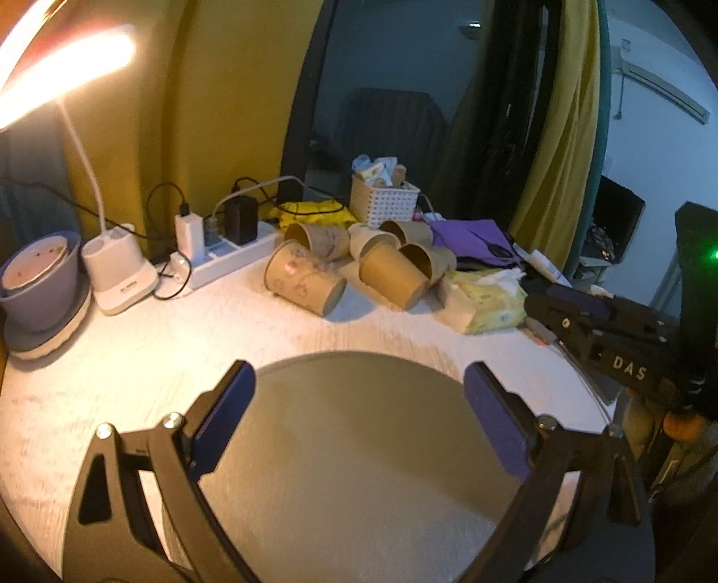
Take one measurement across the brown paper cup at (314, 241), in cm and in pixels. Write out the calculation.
Real size ~ 9.9 cm
Endpoints: (284, 239), (349, 245)
Size in pixels = sqrt((349 - 284)**2 + (245 - 239)**2) = 65 px
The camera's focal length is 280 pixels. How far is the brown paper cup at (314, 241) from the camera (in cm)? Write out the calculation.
Distance = focal length * real size / size in pixels = 280 * 9.9 / 65 = 42.6 cm
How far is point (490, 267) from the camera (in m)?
0.475
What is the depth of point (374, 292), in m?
0.395
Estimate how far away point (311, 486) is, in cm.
16.7
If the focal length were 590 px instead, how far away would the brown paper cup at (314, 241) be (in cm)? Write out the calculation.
Distance = focal length * real size / size in pixels = 590 * 9.9 / 65 = 89.9 cm
